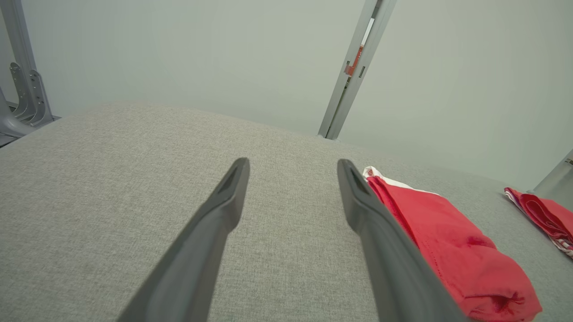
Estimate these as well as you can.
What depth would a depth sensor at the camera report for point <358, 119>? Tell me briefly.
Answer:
Point <358, 119> lies at roughly 76.1 cm from the camera.
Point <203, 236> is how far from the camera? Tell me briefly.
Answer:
The image puts point <203, 236> at a depth of 6.6 cm.
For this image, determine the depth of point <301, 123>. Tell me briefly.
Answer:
The camera's distance to point <301, 123> comes out to 77.0 cm.
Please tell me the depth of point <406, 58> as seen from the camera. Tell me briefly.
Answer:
Judging by eye, point <406, 58> is 65.6 cm from the camera.
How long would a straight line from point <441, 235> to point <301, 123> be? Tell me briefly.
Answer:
The distance separating point <441, 235> and point <301, 123> is roughly 59.5 cm.
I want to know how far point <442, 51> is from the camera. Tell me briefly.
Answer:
The distance between the lens and point <442, 51> is 64.3 cm.
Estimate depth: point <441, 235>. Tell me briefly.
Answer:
Looking through the camera, point <441, 235> is about 21.5 cm away.
